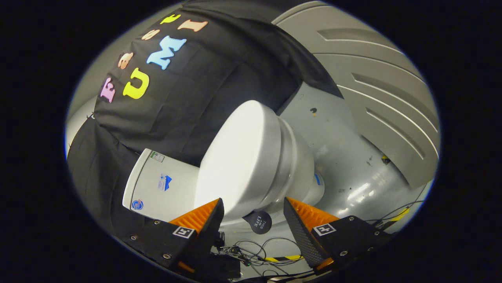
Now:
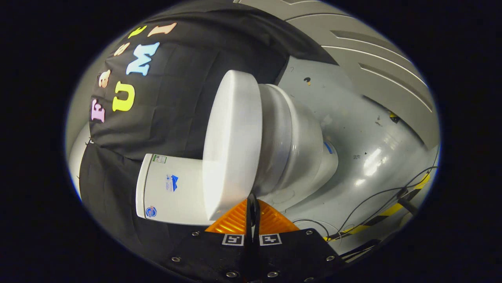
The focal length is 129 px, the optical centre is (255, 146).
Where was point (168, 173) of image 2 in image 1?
[162, 173]
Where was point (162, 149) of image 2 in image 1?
[159, 145]
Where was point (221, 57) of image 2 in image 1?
[238, 70]
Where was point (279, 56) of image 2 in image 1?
[293, 80]
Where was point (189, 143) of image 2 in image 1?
[186, 147]
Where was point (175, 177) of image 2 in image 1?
[168, 178]
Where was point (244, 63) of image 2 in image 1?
[259, 80]
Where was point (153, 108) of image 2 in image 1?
[161, 104]
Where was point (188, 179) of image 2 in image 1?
[181, 182]
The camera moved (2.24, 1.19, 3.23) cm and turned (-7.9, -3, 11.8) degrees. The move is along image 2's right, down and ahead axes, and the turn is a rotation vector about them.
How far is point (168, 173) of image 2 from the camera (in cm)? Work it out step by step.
Match in image 1: (162, 173)
Lens distortion: too large to triangulate
Estimated depth ≈ 44.5 cm
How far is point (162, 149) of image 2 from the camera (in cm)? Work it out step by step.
Match in image 1: (159, 145)
Lens distortion: too large to triangulate
Estimated depth ≈ 97.4 cm
